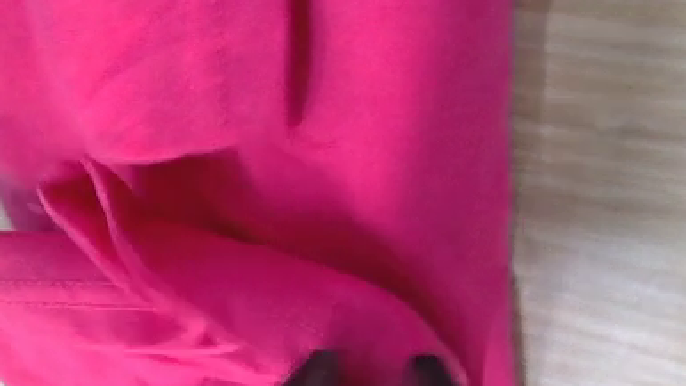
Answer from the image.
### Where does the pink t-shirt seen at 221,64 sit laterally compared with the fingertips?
1.1 in left to line up with the pink t-shirt seen at 221,64.

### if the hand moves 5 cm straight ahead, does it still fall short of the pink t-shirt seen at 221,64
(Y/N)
N.

